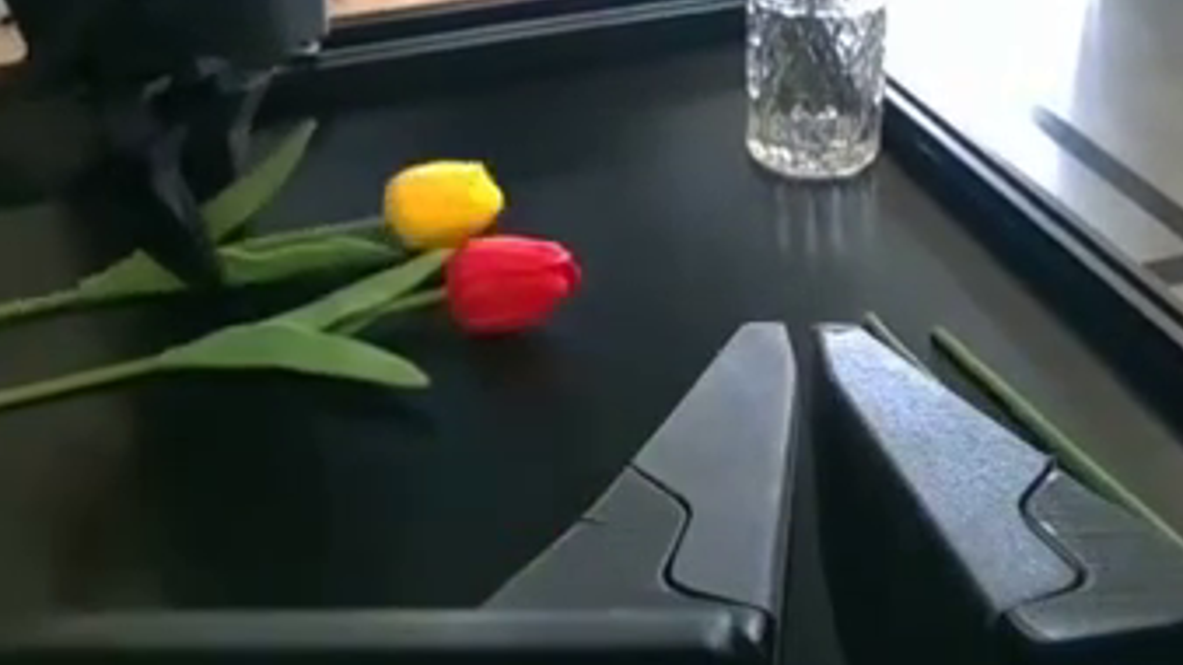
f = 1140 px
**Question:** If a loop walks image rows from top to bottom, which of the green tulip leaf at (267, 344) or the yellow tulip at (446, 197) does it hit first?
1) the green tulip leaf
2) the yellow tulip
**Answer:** 2

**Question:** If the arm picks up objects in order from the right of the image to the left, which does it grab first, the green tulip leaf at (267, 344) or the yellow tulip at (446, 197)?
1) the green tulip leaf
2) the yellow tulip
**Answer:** 2

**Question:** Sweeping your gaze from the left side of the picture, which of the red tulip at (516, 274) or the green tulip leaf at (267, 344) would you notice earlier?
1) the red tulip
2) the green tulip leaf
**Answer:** 2

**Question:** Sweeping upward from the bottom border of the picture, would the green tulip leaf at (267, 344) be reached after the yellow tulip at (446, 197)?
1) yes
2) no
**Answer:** 2

